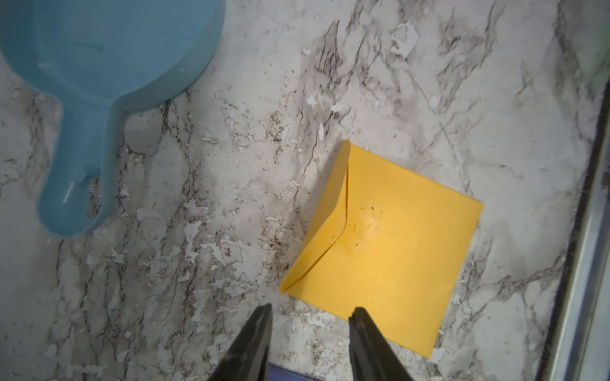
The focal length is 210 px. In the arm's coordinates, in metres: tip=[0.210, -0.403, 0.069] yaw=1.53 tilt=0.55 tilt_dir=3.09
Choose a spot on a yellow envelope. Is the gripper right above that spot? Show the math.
Yellow envelope: pixel (389, 237)
Where the gripper would land: (307, 281)
Offset right in the picture ≈ 0.056 m
Offset up in the picture ≈ 0.027 m
Picture right, in the arm's axes = (cos(yaw), sin(yaw)) = (cos(1.53), sin(1.53)) = (0.041, 0.999)
Picture up, in the arm's axes = (-sin(yaw), cos(yaw)) = (-0.999, 0.041)
Move = offset right × picture right + offset up × picture up = 0.056 × (0.041, 0.999) + 0.027 × (-0.999, 0.041) = (-0.025, 0.057) m
Target = tip + move = (0.210, -0.403) + (-0.025, 0.057) = (0.185, -0.346) m
Length of the move = √((-0.025)² + 0.057²) = 0.062 m
Lined up (within 0.02 m)? 0.062 ≥ 0.02, so no
